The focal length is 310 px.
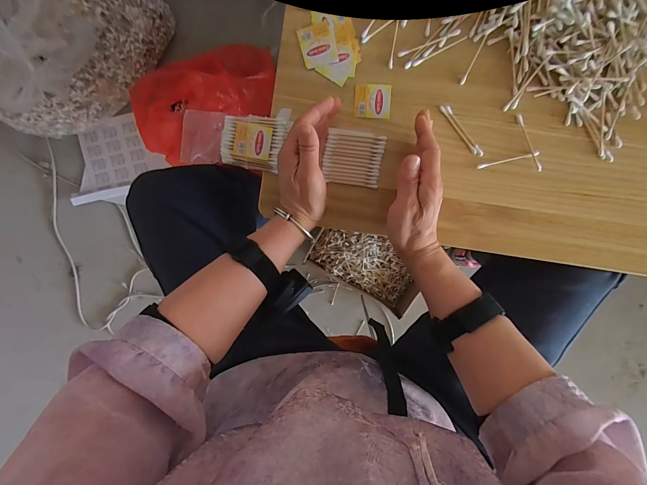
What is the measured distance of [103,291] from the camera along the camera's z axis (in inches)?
37.00

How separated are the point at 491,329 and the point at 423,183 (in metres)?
0.154

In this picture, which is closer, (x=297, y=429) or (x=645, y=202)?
(x=297, y=429)

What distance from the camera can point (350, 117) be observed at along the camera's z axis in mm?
387

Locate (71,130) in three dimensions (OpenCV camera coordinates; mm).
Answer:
(-685, -304, 846)

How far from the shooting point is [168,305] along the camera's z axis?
0.269 meters

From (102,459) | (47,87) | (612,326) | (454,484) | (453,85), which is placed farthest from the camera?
(612,326)

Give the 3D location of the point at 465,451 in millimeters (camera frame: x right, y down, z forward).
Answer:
(106, 156, 232)

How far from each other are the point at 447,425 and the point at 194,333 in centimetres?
29.6

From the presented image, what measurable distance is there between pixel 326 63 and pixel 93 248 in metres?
0.913

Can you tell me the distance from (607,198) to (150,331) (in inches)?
20.36

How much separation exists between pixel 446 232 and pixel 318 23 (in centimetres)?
30.0

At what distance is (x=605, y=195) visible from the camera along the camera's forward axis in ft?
1.250

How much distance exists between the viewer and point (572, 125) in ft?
1.225

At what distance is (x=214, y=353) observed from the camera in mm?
282

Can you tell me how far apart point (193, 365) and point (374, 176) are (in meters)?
0.285

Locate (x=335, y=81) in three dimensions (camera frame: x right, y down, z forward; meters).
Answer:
(0.015, -0.197, 0.382)

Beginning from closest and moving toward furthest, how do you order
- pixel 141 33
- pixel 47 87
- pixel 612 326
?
1. pixel 47 87
2. pixel 141 33
3. pixel 612 326

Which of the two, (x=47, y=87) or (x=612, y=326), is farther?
(x=612, y=326)

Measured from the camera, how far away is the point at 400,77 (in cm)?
37.9

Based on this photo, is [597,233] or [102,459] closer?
[102,459]

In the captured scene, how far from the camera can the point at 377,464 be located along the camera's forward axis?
0.647 ft

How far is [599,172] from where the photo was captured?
1.240 feet
